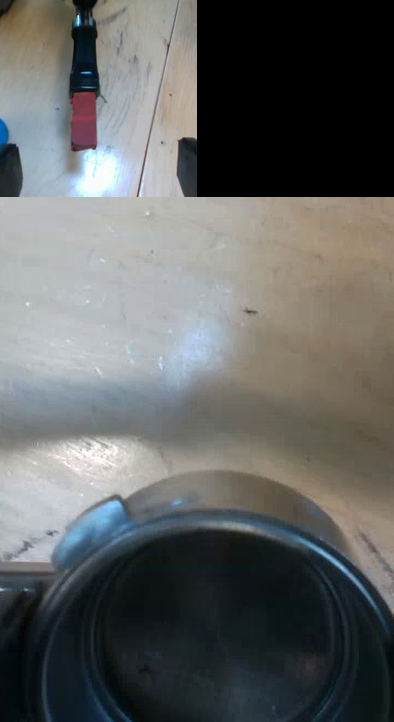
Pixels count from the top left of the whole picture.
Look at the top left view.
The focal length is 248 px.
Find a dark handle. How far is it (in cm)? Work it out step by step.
Location: (83, 57)
Edge pixels: (72, 61), (96, 61)
Size in pixels = 96 - 72 = 24 px
Actual size ≈ 2.1 cm
Depth = focal length × actual size / size in pixels = 248 × 2.1 / 24 = 21.7 cm
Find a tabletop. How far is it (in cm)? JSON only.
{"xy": [188, 102], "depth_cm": 33.6}
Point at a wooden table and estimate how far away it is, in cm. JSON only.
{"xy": [28, 61], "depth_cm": 34.6}
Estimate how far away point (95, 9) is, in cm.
39.2
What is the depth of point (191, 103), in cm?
33.6
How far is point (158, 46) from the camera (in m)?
0.370
